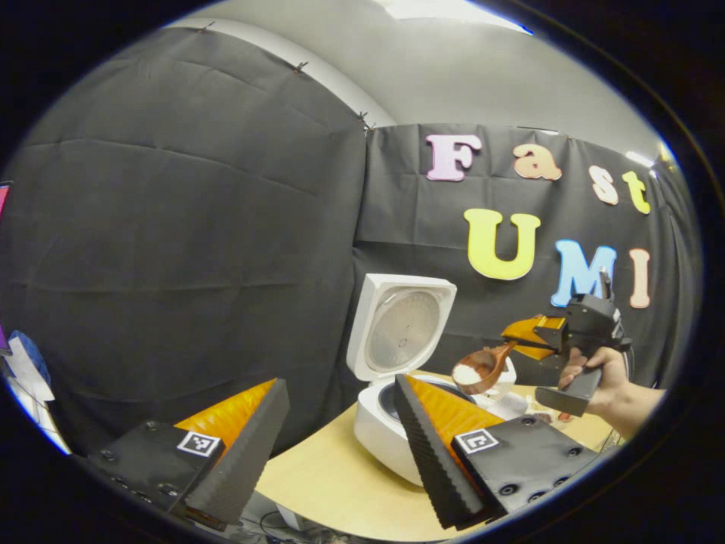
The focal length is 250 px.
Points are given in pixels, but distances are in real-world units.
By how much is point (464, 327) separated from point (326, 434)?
73.3cm

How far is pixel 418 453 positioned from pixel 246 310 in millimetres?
714

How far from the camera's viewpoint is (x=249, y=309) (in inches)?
26.92

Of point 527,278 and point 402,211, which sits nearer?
point 527,278

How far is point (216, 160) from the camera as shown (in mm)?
537

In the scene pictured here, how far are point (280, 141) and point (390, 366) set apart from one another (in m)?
0.896

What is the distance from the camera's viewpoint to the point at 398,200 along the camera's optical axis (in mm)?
1115

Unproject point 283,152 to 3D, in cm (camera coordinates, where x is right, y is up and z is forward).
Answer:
(-27.7, 50.0, 74.6)

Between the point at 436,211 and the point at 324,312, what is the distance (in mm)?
711

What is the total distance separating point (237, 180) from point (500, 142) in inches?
48.83

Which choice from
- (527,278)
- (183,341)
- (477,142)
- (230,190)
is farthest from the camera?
(477,142)

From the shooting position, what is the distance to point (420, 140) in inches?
43.62

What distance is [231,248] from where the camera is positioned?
2.047ft

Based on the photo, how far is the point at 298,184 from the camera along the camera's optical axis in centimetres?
82.6

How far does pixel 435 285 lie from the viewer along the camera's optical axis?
1.566 ft

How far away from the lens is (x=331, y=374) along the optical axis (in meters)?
1.023

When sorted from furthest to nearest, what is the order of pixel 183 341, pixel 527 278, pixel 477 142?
pixel 477 142
pixel 527 278
pixel 183 341

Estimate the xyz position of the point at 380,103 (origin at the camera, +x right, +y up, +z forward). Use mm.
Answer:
(275, 2348, 2263)

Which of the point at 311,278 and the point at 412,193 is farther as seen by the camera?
the point at 412,193

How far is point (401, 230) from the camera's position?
3.573ft

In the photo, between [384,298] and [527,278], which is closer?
[384,298]

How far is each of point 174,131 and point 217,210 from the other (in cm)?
31.7

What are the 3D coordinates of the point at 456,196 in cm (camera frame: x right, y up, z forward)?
(44.2, 39.9, 101.3)
